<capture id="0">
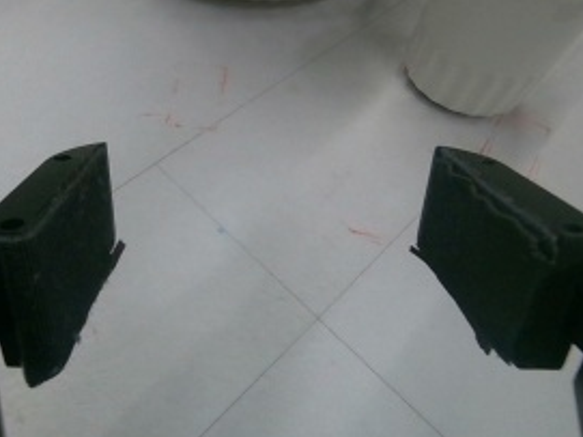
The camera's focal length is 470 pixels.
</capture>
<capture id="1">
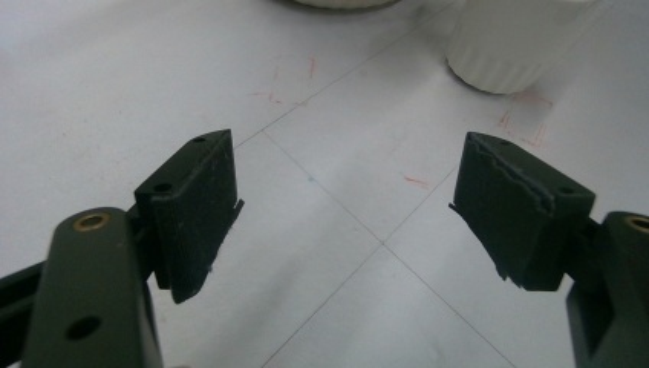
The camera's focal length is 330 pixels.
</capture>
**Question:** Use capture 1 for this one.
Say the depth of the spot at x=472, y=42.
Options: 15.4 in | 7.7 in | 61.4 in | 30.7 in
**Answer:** 7.7 in

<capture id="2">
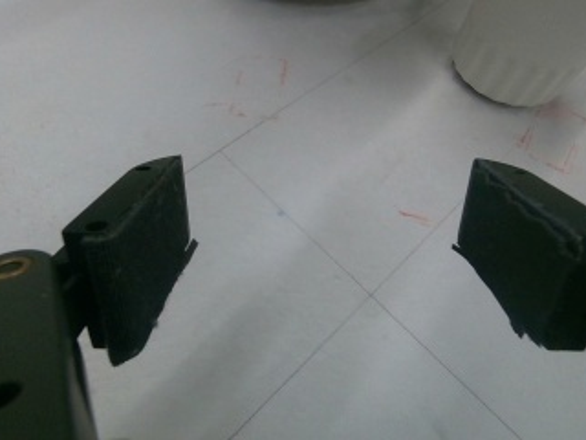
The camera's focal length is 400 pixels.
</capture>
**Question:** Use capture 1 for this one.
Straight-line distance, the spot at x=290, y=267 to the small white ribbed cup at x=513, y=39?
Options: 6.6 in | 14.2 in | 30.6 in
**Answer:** 6.6 in

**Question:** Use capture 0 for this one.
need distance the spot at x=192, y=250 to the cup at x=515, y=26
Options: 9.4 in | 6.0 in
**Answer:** 6.0 in

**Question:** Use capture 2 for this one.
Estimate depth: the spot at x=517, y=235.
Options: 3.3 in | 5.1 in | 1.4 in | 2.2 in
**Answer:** 3.3 in

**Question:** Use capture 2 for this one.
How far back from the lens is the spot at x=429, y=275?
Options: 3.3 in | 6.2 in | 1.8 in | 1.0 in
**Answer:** 6.2 in

